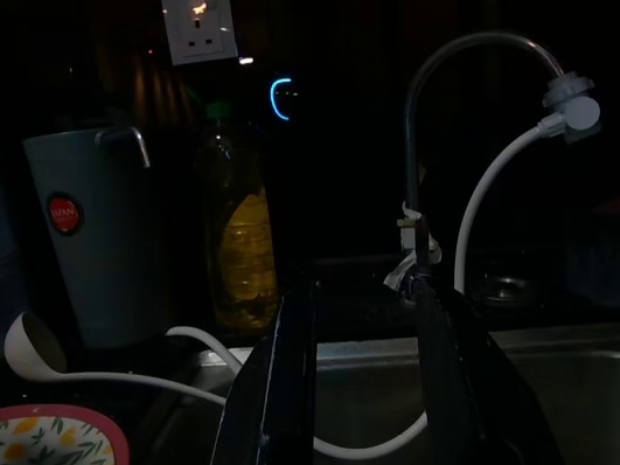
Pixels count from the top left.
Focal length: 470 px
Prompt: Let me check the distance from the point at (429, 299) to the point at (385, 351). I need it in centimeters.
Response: 40.0cm

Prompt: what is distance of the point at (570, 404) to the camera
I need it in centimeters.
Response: 45.4cm

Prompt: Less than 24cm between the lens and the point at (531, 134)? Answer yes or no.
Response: no

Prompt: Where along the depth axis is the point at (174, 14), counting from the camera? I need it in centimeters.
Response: 53.0cm

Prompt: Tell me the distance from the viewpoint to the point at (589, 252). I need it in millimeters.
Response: 495mm

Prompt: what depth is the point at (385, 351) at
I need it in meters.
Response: 0.480m

